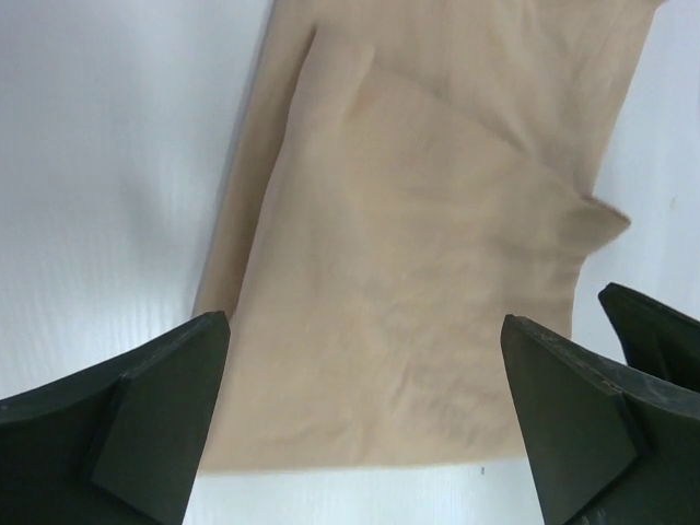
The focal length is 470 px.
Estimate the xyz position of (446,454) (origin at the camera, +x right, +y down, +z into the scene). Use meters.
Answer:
(0.067, 0.132, 0.321)

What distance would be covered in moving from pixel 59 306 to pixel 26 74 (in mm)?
86

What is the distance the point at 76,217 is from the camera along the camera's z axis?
186 mm

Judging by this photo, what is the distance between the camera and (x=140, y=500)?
0.308 ft

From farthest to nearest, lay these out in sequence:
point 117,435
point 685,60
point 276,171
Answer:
point 685,60 > point 276,171 > point 117,435

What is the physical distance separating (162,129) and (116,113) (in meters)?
0.017

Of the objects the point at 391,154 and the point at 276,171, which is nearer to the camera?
the point at 276,171

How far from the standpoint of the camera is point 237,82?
20.3 centimetres

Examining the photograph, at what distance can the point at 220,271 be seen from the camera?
0.713 feet

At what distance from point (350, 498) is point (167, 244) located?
0.190m

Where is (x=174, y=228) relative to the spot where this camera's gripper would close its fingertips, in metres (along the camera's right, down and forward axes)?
(-0.078, -0.033, 0.055)

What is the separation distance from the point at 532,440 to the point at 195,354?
3.50 inches

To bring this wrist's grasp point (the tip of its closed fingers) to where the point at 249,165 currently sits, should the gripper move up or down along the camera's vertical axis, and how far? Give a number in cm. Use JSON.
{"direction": "up", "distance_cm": 6.2}

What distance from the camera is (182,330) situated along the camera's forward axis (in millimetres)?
123

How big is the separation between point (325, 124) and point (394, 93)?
4.3cm

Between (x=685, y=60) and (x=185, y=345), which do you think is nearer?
(x=185, y=345)

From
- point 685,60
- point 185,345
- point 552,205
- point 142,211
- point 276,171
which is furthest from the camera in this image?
point 685,60

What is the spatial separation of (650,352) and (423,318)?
0.394ft

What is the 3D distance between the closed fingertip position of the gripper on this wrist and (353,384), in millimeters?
130

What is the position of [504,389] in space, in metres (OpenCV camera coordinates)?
(0.112, 0.092, 0.336)

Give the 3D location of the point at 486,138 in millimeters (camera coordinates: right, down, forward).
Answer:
(81, -74, 278)

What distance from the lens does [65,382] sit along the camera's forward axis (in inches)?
3.57

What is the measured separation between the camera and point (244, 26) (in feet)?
0.655

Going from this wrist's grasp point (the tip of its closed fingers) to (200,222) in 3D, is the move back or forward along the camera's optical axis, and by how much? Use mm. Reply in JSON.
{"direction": "forward", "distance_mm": 60}

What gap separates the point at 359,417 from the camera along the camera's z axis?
276mm

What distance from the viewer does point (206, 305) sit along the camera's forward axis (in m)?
0.218
